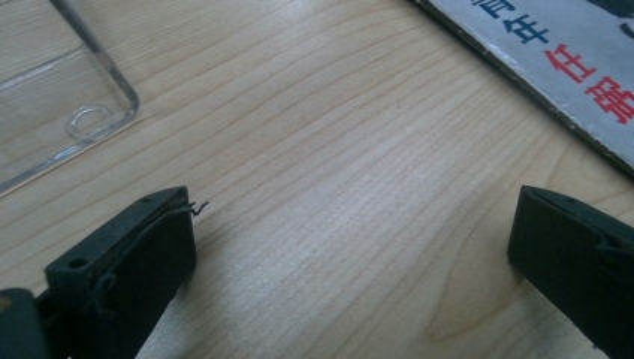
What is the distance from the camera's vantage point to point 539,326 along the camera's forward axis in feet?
0.287

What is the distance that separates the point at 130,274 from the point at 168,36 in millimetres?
112

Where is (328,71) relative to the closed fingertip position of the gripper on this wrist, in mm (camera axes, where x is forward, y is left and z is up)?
(14, 5, 50)

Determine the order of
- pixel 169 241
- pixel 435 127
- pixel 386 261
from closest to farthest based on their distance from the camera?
pixel 169 241
pixel 386 261
pixel 435 127

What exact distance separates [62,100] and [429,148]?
0.136 m

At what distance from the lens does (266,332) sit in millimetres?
87

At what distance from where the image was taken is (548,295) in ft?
0.242

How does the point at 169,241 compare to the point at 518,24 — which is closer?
the point at 169,241

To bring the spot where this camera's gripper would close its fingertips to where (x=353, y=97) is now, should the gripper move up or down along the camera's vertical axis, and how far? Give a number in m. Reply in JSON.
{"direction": "up", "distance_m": 0.038}

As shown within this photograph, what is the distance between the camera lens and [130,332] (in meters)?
0.061

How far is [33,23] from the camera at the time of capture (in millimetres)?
139

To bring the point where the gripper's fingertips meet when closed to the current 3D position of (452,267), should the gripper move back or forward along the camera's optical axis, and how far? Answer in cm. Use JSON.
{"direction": "back", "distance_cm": 1.9}

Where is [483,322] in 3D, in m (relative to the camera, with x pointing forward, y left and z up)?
(0.088, -0.045, -0.039)

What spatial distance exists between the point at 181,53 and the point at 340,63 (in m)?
0.065

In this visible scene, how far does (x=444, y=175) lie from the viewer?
108 millimetres

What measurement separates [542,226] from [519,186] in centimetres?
3.6

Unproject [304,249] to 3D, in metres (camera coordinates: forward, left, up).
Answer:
(0.097, 0.004, -0.021)

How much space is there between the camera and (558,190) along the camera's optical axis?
105 millimetres

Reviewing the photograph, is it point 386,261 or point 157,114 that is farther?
point 157,114

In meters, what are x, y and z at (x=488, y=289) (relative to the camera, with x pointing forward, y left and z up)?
(0.092, -0.049, -0.031)

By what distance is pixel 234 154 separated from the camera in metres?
0.111

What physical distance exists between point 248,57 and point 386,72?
0.055 metres

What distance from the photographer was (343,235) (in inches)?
3.89

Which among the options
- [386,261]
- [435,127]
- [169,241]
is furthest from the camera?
[435,127]

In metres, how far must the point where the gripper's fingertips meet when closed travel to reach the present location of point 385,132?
0.028

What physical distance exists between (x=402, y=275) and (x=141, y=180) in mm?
89
